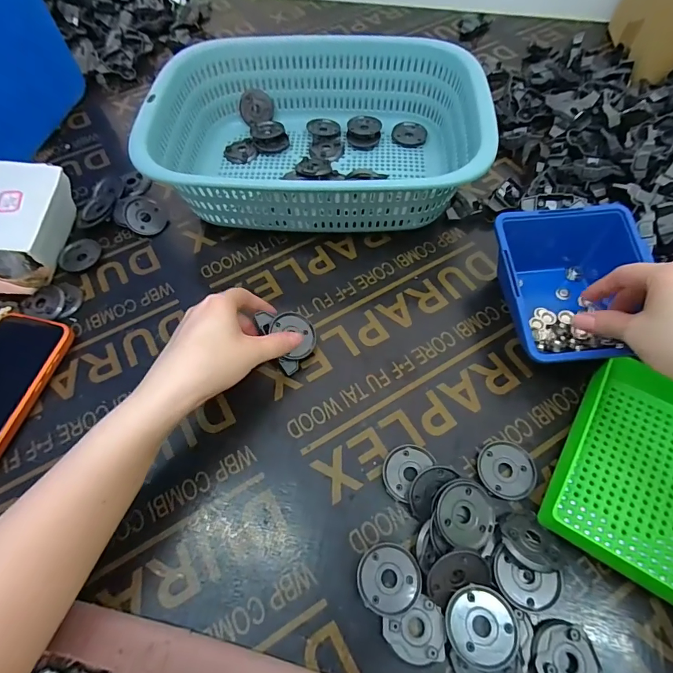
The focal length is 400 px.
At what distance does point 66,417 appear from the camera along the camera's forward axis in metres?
0.349

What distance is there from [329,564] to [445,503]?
9.3 cm

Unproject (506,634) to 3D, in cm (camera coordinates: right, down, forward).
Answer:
(10.4, 18.2, 24.7)

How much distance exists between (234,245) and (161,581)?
31.5 centimetres

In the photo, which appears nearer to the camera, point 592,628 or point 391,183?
point 592,628

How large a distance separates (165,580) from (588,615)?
11.38 inches

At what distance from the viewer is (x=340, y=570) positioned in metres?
0.285

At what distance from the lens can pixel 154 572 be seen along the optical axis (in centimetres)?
28.9

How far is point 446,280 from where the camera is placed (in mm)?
411

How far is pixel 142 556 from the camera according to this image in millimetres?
294

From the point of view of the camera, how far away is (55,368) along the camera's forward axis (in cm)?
36.5

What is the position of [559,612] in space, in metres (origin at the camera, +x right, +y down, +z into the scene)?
(0.149, 0.184, 0.269)

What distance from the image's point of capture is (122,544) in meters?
0.299

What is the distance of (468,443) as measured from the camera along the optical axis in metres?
0.328

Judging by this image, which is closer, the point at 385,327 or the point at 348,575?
the point at 348,575

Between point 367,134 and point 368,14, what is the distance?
1.203ft

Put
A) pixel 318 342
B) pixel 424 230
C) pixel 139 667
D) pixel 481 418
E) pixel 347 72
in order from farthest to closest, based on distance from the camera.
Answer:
pixel 347 72 > pixel 424 230 > pixel 318 342 > pixel 481 418 > pixel 139 667

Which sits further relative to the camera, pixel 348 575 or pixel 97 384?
pixel 97 384

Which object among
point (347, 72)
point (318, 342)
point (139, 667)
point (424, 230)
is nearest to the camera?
point (139, 667)

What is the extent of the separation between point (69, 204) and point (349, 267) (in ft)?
1.033

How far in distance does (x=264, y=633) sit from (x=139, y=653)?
3.13 inches

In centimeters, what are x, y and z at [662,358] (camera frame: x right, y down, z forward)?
(20.6, 1.4, 25.6)

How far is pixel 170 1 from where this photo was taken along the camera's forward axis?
2.157 feet
